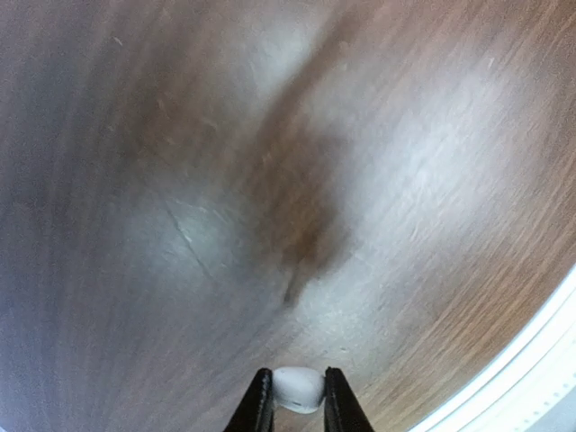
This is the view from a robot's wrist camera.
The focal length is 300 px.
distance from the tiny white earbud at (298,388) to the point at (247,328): 6.0 cm.
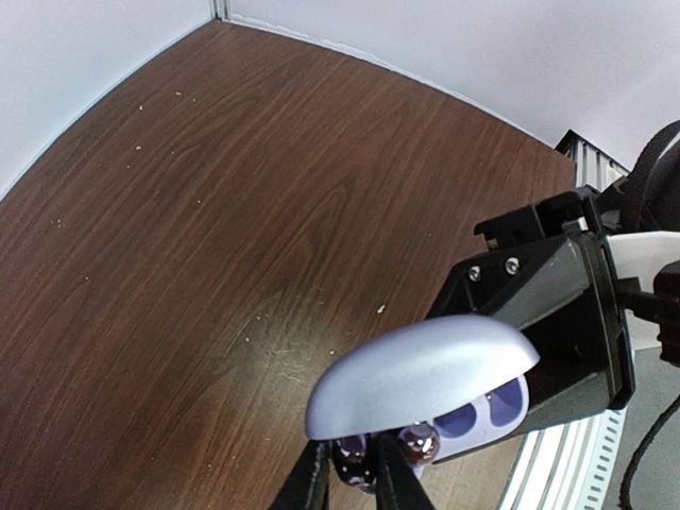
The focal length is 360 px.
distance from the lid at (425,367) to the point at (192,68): 57.8 cm.
